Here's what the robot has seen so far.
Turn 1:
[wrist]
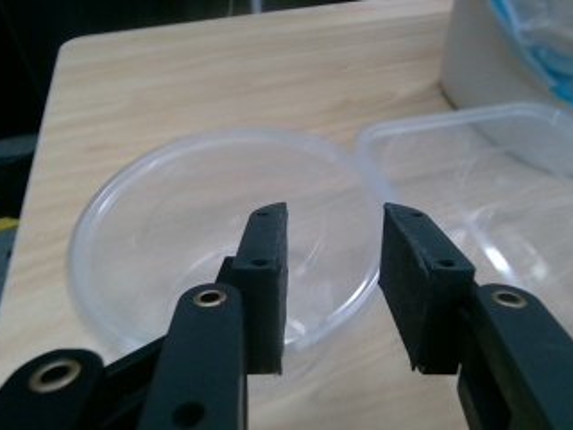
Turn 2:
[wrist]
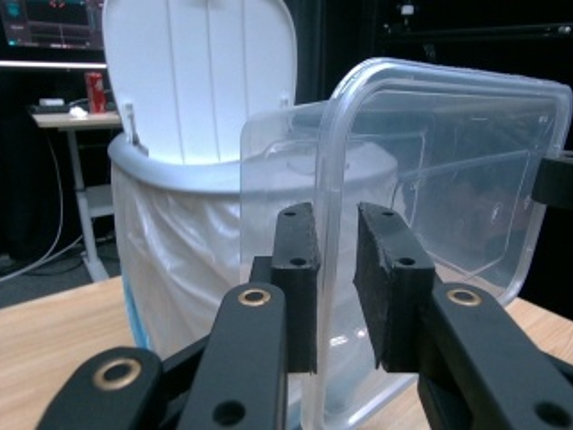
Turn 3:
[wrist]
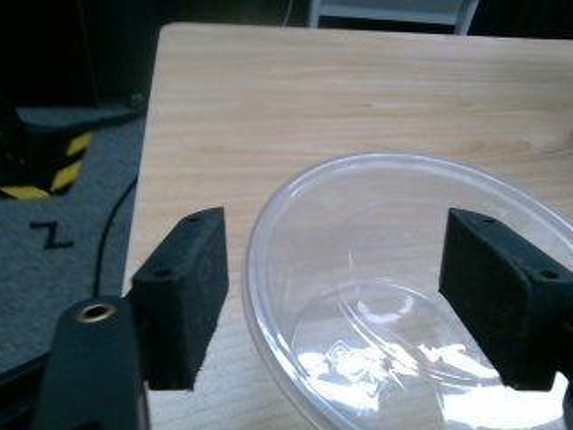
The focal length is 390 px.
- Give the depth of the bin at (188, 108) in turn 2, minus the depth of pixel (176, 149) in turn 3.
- 0.07 m
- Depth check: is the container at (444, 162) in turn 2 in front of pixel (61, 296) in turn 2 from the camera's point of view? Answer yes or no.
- yes
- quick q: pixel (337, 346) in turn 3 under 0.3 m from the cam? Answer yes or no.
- yes
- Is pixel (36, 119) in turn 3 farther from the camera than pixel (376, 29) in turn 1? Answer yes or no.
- yes
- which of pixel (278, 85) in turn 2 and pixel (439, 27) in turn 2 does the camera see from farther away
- pixel (439, 27) in turn 2
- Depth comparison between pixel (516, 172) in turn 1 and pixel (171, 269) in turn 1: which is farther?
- pixel (516, 172) in turn 1
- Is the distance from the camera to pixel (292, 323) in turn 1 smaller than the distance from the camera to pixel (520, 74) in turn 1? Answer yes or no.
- yes
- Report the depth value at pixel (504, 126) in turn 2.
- 0.19 m
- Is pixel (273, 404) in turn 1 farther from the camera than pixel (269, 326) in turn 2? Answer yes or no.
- yes
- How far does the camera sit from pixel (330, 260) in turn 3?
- 0.19 m
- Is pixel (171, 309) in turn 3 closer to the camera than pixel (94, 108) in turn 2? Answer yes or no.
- yes
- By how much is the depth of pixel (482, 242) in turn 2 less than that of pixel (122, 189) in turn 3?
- 0.91 m
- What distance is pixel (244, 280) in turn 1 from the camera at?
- 0.07 m
